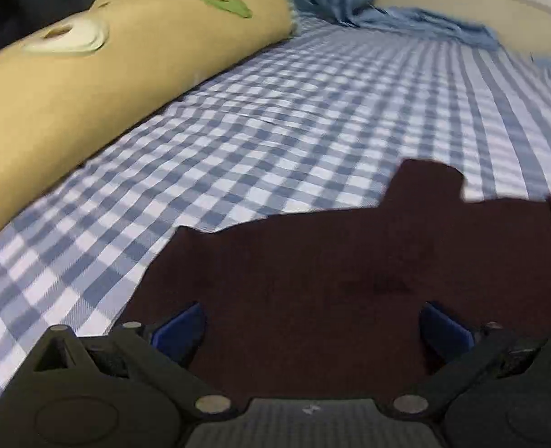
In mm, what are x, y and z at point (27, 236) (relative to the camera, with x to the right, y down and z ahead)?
(-192, 9, 206)

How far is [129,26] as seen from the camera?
1.055 ft

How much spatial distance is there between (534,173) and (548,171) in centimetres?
2.7

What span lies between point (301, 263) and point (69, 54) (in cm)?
30.8

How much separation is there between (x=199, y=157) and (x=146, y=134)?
91mm

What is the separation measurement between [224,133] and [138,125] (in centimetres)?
11.1

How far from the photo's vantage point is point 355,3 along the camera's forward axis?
0.917 m

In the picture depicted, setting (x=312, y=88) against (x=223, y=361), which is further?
(x=312, y=88)

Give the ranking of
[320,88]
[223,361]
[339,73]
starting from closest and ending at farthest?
[223,361] < [320,88] < [339,73]

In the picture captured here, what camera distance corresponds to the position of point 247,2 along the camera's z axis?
0.523 m

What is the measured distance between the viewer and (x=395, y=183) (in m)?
0.225

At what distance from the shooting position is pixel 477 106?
386 mm

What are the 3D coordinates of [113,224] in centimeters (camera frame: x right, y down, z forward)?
(-11.3, 0.0, 21.5)

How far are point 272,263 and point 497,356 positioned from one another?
0.116 meters

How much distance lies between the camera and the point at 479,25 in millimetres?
869

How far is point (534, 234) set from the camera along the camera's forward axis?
16.1 centimetres

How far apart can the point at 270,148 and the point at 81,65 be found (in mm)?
213

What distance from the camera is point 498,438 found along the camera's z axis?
4.2cm

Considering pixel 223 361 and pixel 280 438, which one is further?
pixel 223 361

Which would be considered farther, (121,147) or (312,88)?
(312,88)

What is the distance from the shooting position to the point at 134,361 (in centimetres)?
7.5

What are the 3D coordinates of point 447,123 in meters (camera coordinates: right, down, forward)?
(0.193, -0.116, 0.333)

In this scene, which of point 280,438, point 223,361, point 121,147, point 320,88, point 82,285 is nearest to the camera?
point 280,438
